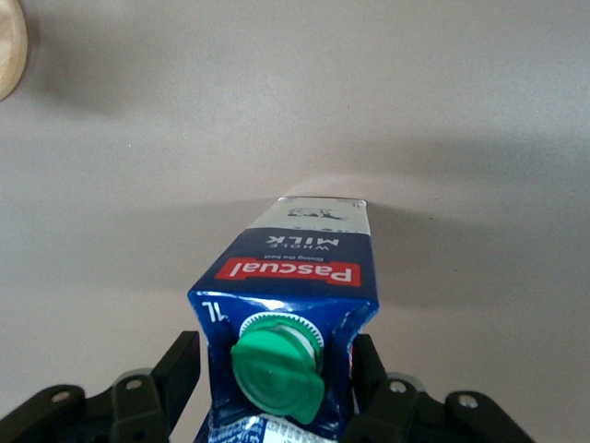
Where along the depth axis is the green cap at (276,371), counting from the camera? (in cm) 12.5 centimeters
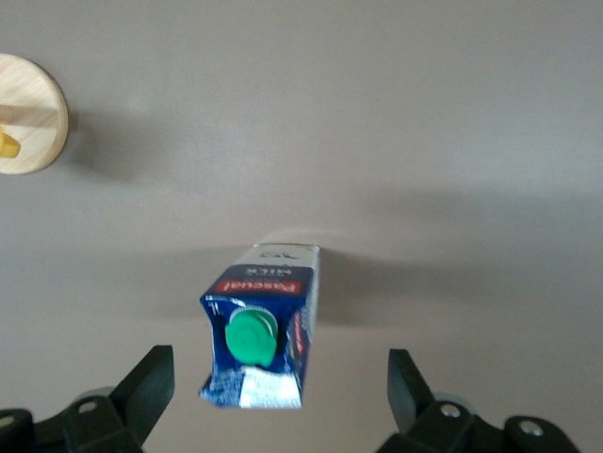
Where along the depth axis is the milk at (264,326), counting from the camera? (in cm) 21.9 centimeters
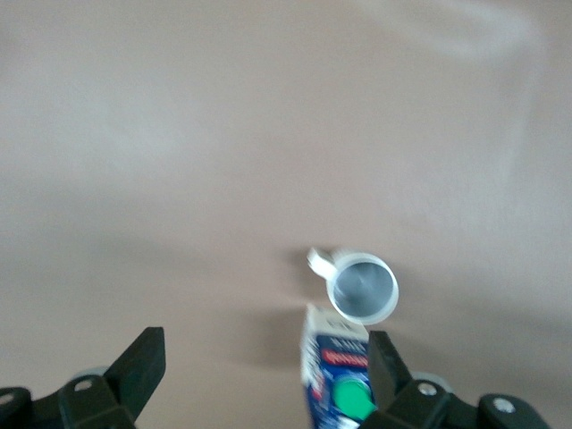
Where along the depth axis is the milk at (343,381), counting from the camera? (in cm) 36.0 centimeters
